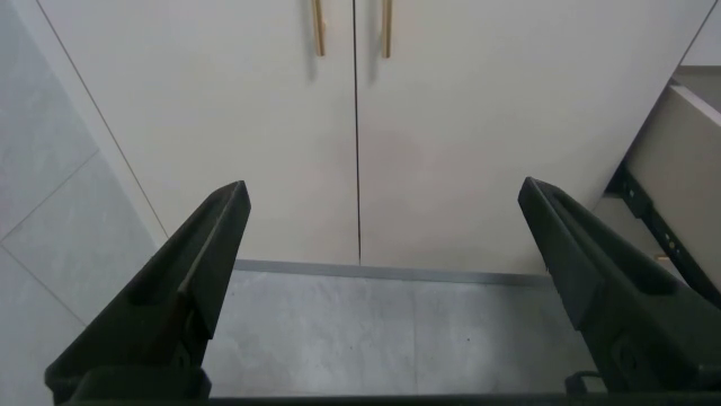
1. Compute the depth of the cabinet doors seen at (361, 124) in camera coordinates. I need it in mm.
That's 567 mm.
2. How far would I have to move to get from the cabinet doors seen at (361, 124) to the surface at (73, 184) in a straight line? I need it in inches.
It comes to 18.7 in.
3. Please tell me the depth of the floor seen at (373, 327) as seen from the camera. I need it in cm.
I'd estimate 84.9 cm.
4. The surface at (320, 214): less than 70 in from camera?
Yes
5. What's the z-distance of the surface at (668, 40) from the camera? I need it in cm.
The depth is 45.0 cm.
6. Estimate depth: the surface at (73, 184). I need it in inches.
Maybe 22.9 in.
